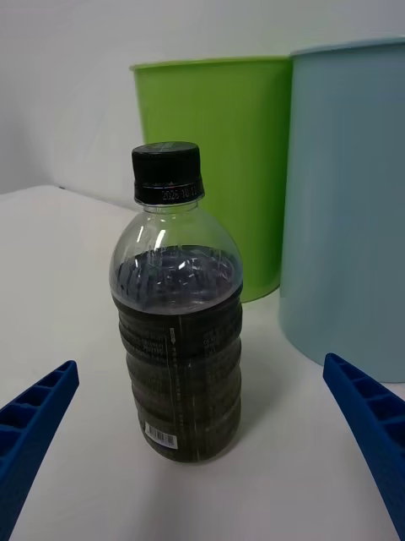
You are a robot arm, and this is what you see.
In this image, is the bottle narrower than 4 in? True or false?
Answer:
True.
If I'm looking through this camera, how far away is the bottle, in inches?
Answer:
5.7 in, roughly.
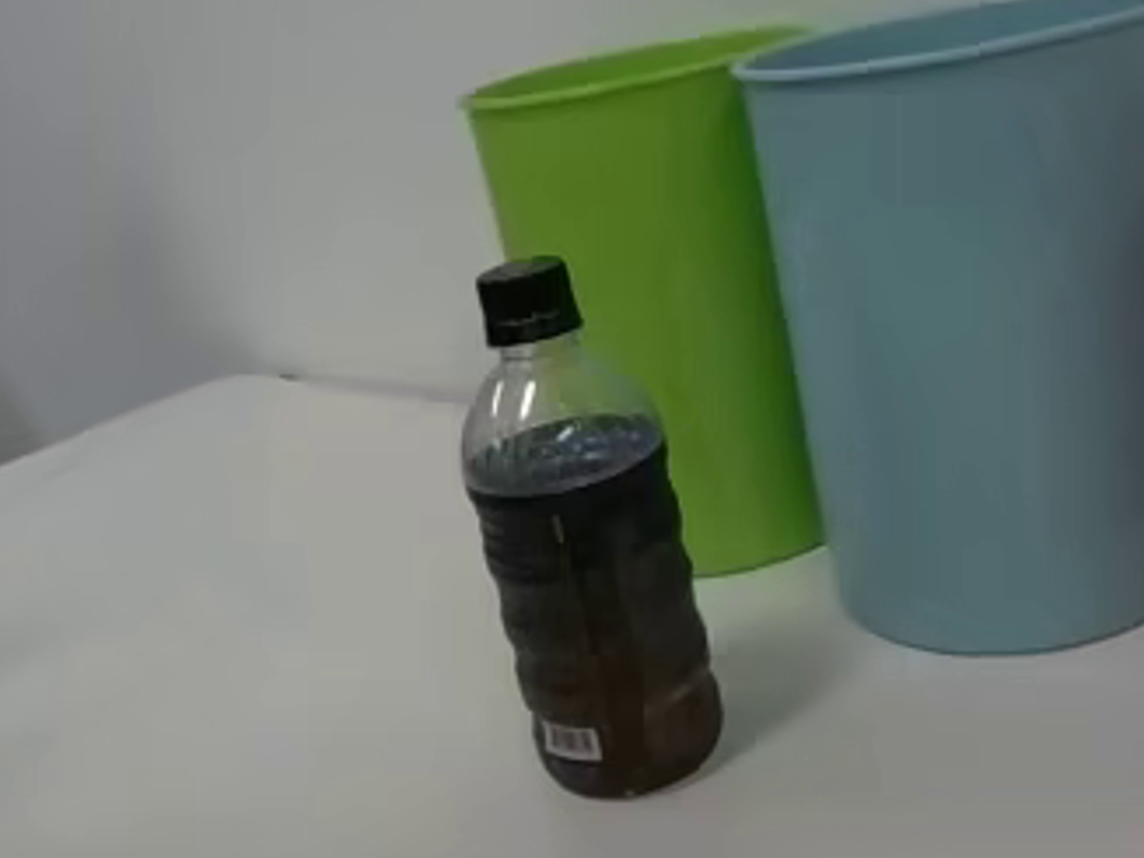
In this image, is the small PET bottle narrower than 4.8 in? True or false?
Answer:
True.
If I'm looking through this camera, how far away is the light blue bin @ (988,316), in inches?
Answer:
18.2 in, roughly.
